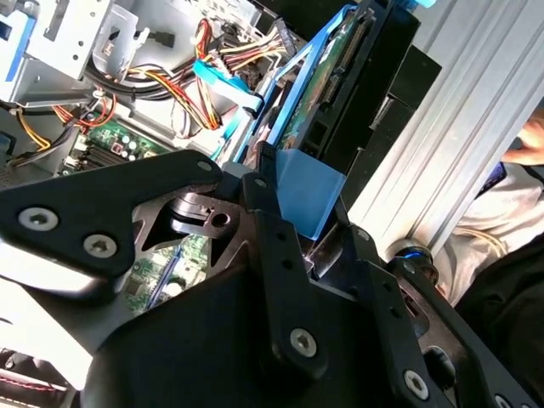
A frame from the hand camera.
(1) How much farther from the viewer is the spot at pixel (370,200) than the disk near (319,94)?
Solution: 12.7 inches.
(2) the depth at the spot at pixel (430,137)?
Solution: 17.4 inches.
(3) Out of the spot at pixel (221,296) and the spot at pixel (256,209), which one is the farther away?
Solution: The spot at pixel (256,209).
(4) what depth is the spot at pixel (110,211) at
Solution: 3.0 inches.
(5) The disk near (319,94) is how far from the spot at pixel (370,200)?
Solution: 13.6 inches.
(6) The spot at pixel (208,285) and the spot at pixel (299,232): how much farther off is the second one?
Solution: 2.1 inches.
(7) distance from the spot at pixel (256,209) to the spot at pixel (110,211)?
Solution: 1.6 inches.
